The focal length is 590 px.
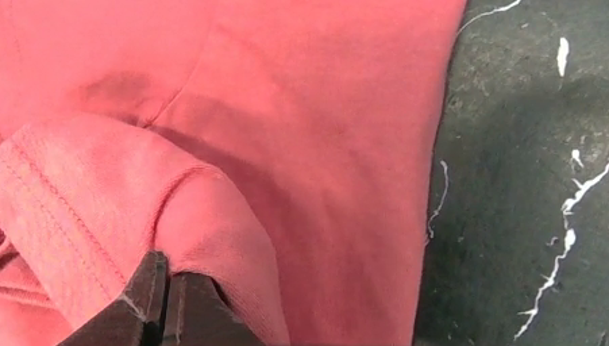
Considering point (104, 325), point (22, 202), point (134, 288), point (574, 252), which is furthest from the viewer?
point (574, 252)

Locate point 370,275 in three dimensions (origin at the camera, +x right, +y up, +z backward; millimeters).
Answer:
(19, -31, -183)

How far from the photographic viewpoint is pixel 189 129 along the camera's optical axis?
0.630 feet

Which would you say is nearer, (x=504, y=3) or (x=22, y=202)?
(x=22, y=202)

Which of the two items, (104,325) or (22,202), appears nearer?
(104,325)

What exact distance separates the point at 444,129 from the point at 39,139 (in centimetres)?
12.0

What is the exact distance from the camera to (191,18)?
0.19 metres

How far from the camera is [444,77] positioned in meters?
0.18

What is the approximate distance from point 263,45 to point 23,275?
10.9 centimetres

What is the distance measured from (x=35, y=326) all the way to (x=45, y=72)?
95 mm

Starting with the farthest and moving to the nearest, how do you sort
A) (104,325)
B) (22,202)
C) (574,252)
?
(574,252)
(22,202)
(104,325)

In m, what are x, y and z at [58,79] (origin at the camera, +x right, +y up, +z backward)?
(-0.092, 0.035, -0.208)

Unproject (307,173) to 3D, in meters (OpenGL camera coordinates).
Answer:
(0.000, 0.000, -0.185)

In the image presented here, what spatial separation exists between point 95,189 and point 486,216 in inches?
4.47

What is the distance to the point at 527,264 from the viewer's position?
181 mm

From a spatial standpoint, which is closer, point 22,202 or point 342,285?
point 22,202

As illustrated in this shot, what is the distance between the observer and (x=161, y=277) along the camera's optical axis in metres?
0.12

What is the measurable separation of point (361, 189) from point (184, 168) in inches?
2.23

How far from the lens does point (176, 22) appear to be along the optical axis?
193 mm

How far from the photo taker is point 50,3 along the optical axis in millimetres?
212

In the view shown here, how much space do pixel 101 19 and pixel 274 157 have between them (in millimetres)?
82

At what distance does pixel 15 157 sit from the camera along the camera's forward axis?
159 mm

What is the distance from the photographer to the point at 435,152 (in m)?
0.19
